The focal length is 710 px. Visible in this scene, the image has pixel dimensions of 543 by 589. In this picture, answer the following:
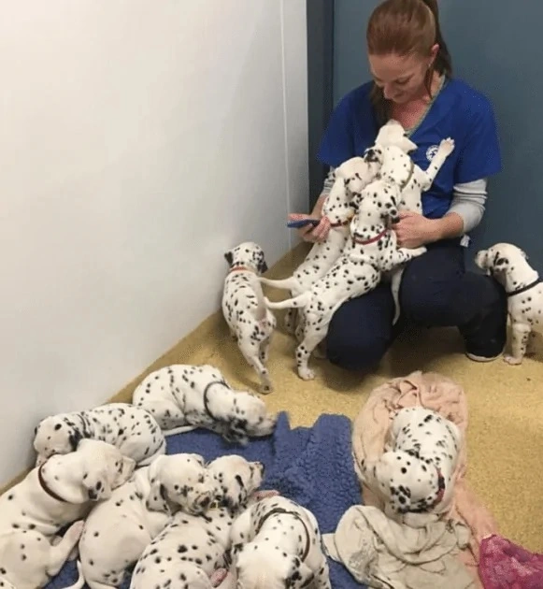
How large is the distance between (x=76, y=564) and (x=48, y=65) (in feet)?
4.85

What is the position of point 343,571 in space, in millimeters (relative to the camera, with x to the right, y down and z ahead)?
(212, 817, 2094)

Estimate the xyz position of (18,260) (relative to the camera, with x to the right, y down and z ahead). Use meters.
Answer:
(-0.77, -0.10, 2.15)

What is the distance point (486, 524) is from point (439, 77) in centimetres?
165

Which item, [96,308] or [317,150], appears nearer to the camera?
[96,308]

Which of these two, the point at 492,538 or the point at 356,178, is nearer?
the point at 492,538

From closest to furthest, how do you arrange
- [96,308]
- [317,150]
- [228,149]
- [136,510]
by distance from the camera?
[136,510] → [96,308] → [228,149] → [317,150]

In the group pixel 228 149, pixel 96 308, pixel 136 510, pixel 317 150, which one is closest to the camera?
pixel 136 510

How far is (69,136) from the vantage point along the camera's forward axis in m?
2.19

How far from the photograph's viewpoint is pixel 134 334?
8.93 feet

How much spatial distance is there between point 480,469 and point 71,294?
5.00 ft

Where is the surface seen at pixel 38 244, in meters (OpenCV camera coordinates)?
(-0.72, -0.16, 2.20)

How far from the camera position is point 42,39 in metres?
2.01

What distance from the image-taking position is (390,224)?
268 centimetres

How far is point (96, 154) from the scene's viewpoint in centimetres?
230

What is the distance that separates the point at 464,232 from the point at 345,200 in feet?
1.62

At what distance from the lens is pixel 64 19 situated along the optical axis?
2.06 m

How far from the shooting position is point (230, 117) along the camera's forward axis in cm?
291

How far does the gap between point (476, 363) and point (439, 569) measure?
1086 mm

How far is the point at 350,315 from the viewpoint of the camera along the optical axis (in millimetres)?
2701

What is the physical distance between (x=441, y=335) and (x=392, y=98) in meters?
1.07

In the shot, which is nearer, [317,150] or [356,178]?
[356,178]

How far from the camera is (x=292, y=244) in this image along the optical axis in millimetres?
3693
